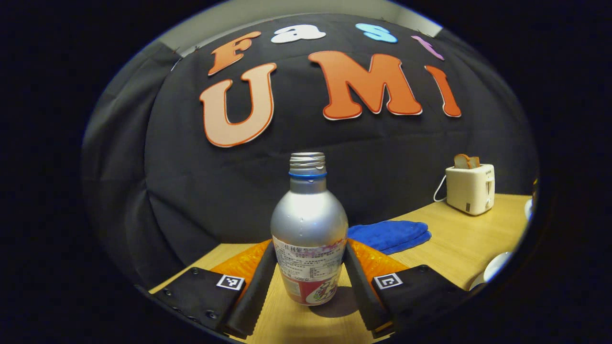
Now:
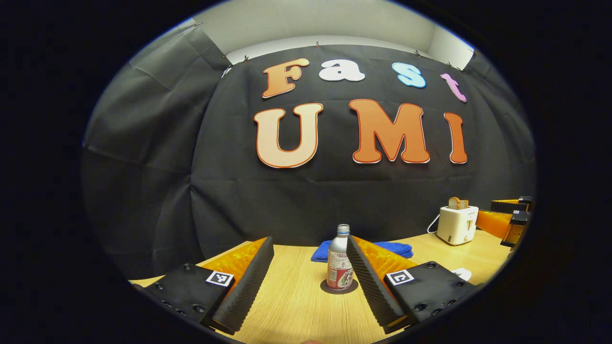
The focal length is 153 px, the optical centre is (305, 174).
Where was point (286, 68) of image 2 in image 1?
[235, 43]
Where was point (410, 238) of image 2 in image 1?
[417, 210]
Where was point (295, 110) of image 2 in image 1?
[243, 76]
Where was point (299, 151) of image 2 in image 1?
[252, 120]
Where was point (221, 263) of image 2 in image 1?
on the gripper
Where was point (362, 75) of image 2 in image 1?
[322, 33]
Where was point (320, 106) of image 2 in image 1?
[272, 65]
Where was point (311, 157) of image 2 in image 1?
[268, 124]
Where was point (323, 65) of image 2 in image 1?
[276, 32]
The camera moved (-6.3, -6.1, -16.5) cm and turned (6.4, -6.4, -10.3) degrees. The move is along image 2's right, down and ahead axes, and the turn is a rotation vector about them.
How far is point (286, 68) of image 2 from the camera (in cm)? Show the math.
Same point in image 1: (235, 43)
Lens distortion: too large to triangulate
Estimated depth: about 73.5 cm
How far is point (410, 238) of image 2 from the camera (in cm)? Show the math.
Same point in image 1: (417, 210)
Lens distortion: too large to triangulate
Estimated depth: about 60.0 cm
